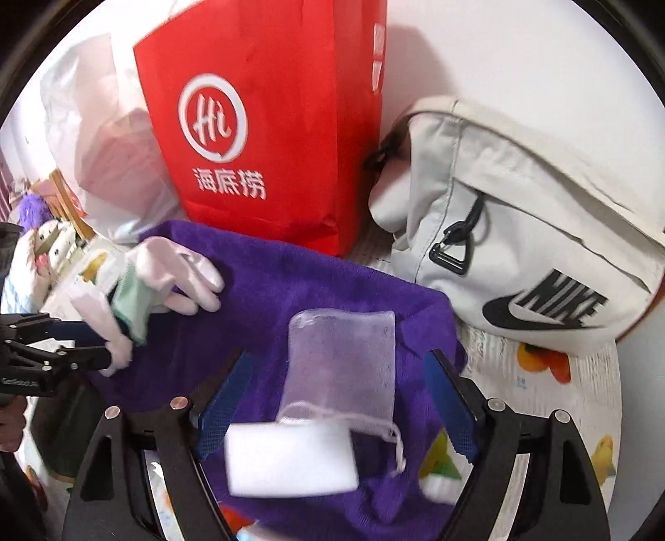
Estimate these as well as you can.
Along the viewing direction, how far away is the purple towel at <291, 283>? A rough figure will do. Say it as you would aloud.

Twenty-four centimetres

What's the distance to the spot at <393, 289> from the camera position? A rough figure will do. Say it as you would aloud.

Twenty-one centimetres

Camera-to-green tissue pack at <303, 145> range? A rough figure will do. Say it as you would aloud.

Green tissue pack not visible

Relative to the camera, is the off-white Nike bag at <520, 232> farther off than the spot at <424, 301>?

Nope

which of the green cuff and the spot at <204, 430> does the camera see from farther away

The green cuff

Point to a white sponge block.

<291, 457>

